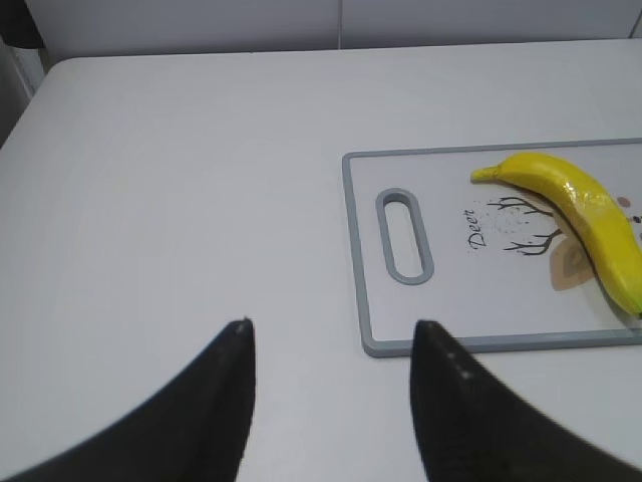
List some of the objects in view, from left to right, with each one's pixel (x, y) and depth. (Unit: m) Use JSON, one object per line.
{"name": "white cutting board", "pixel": [510, 273], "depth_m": 0.417}
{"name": "yellow banana", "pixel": [604, 230], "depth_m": 0.406}

